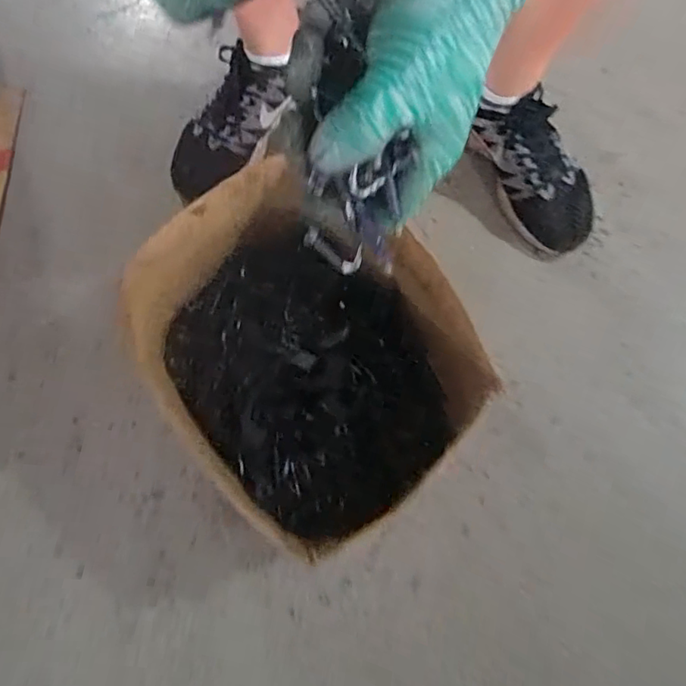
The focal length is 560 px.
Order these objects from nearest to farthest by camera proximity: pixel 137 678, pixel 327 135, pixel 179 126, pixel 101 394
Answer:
pixel 327 135 → pixel 137 678 → pixel 101 394 → pixel 179 126

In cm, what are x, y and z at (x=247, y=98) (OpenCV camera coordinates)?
(-12.1, -31.0, 70.8)

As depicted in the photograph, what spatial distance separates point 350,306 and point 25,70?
0.64 meters

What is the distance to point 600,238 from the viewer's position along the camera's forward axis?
0.72 metres

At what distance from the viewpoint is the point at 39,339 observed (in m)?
0.72

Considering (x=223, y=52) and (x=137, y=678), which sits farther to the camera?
(x=223, y=52)

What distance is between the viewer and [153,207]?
2.494ft

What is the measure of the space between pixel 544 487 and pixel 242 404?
0.36 m

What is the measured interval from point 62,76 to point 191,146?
0.840 ft

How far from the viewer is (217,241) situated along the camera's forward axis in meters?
0.63

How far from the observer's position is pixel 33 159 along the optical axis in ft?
2.62

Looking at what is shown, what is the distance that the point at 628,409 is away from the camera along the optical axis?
686 millimetres

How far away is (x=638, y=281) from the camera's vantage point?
74.8 cm

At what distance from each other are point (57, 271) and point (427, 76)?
2.157 ft

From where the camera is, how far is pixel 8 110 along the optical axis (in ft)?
2.69

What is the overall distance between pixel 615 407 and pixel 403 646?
376 millimetres

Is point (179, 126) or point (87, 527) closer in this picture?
point (87, 527)

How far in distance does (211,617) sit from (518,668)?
33.7cm

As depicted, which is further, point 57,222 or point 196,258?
point 57,222

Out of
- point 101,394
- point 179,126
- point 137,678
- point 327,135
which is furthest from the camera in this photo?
point 179,126

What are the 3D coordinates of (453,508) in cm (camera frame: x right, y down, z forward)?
(13.0, 19.5, 65.9)

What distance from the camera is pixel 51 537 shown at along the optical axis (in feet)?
2.17

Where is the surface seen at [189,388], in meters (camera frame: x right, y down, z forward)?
(-0.177, 0.053, 0.646)
